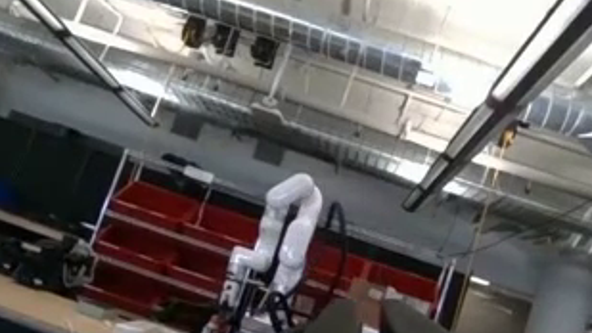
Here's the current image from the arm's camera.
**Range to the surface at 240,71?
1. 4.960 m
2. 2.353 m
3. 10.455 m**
1

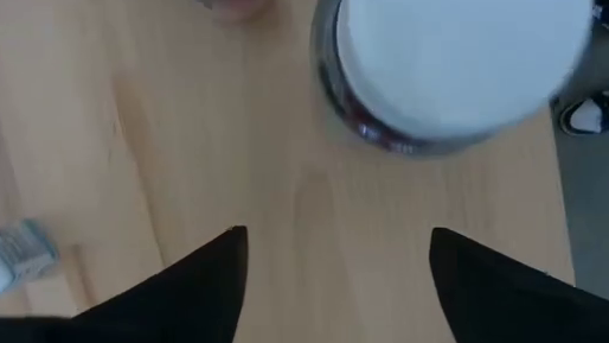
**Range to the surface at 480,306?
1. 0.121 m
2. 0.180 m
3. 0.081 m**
3

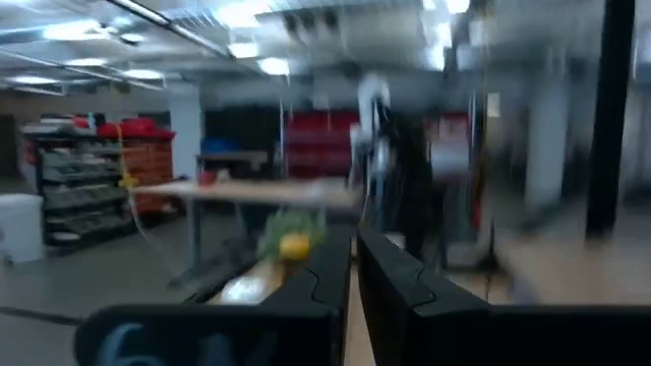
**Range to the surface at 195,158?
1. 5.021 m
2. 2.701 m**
1

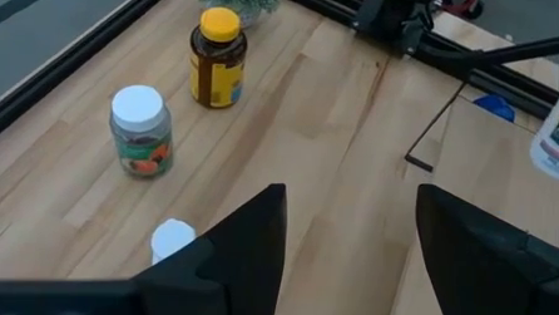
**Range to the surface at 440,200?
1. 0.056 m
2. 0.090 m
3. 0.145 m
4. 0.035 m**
2

